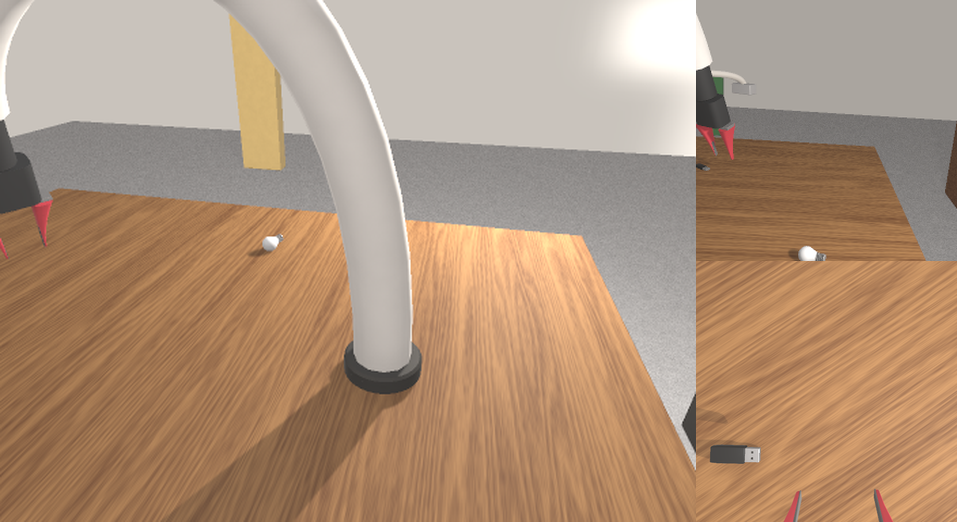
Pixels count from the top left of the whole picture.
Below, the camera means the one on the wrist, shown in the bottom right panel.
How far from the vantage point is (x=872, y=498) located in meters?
0.188

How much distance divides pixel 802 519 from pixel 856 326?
18.2cm

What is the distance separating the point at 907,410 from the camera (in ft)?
0.613

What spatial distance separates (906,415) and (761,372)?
0.138 m

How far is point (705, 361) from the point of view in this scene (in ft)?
0.613

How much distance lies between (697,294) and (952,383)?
243mm

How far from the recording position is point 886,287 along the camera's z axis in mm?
185

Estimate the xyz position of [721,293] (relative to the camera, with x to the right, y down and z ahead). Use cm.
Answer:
(-9.1, -8.6, 18.6)

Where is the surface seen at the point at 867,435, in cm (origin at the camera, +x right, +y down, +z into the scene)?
(3.8, 4.1, 18.7)

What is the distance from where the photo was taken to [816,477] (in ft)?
0.617

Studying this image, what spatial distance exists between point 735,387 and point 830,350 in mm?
91

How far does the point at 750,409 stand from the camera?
0.614ft

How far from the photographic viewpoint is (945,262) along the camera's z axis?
18.5 cm

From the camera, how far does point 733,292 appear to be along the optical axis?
18.6cm
